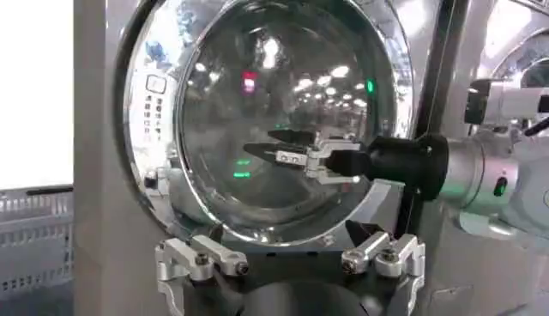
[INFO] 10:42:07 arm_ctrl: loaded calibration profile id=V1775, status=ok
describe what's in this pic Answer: A robot arm with a two-finger gripper reaches in from the right in front of a laundry machine's round glass door, with another gripper's fingers visible at the bottom.
Find the distance between the door at (274,94) and the spot at (461,245). Use a full sentence. Answer: The direct distance between the door at (274,94) and the spot at (461,245) works out to 66.1 cm.
Estimate depth: the spot at (531,189). Use a full sentence. Answer: The spot at (531,189) is at a depth of 24.1 cm.
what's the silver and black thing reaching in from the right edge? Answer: A robot arm with a gripper
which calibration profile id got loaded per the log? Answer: The loaded calibration profile id is V1775.
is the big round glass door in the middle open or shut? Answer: The round glass door looks shut.
